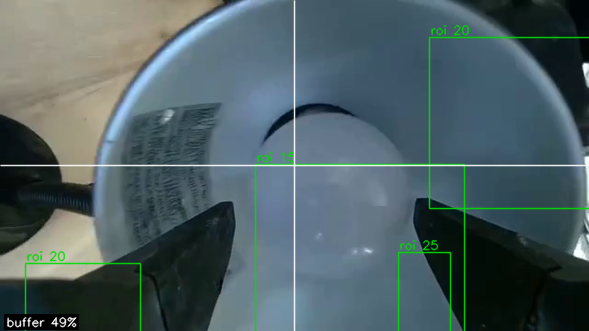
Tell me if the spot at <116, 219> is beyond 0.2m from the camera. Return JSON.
{"result": false}

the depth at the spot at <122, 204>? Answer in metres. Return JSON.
{"result_m": 0.097}

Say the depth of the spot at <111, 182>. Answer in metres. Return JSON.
{"result_m": 0.091}

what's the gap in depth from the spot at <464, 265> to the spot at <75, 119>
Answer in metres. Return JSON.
{"result_m": 0.235}

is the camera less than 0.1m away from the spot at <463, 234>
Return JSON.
{"result": true}

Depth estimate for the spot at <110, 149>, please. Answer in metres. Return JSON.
{"result_m": 0.087}

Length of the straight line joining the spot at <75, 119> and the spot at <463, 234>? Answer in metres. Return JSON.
{"result_m": 0.369}

